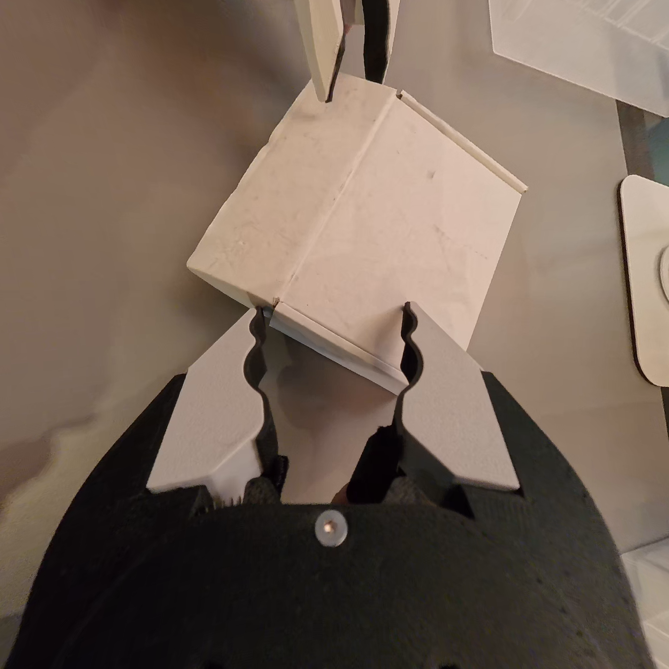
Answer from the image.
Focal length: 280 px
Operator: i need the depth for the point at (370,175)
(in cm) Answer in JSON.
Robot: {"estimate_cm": 15}
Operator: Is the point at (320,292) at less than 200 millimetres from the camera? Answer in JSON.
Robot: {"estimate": true}
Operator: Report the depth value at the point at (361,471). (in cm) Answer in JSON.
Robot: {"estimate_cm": 18}
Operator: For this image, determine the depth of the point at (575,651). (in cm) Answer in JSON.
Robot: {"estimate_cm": 4}
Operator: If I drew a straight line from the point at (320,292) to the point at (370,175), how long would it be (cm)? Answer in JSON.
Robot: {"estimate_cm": 7}
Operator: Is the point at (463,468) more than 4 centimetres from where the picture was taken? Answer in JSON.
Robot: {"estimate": true}
